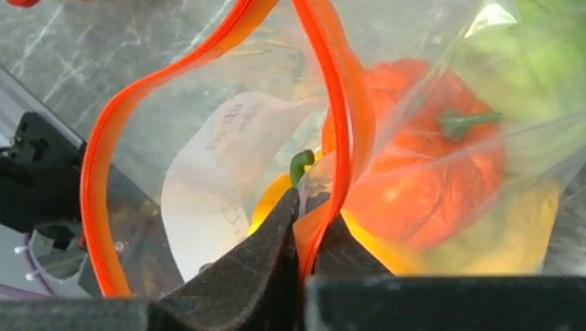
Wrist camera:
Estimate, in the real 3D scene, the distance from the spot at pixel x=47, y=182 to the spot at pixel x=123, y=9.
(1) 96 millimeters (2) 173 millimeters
(2) 173 millimeters
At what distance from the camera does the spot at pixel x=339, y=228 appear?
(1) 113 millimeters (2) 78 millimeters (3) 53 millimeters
(1) 113 millimeters
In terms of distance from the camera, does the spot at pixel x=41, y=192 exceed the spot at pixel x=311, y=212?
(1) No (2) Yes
(2) Yes
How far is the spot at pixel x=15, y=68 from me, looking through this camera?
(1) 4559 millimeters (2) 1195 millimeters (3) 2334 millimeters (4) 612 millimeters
(4) 612 millimeters
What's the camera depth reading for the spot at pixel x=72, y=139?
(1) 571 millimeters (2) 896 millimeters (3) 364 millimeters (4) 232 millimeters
(1) 571 millimeters
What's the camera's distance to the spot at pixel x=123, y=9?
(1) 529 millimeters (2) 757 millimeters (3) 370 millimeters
(1) 529 millimeters
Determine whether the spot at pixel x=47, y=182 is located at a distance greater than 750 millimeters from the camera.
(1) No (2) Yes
(1) No
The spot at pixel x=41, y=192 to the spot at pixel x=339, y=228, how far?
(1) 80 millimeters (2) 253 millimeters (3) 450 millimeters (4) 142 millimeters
(3) 450 millimeters
